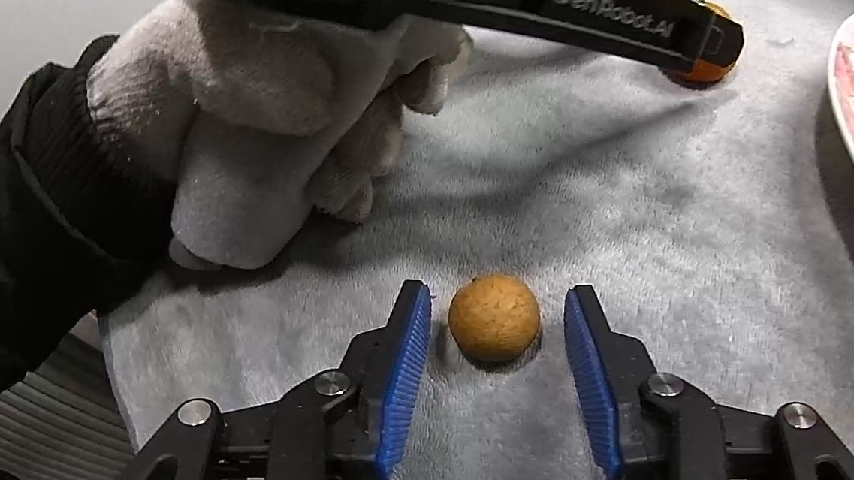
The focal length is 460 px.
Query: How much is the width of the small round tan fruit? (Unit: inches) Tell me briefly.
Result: 1.0 inches
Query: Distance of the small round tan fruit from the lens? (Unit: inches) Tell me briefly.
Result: Roughly 4.5 inches from the viewpoint.
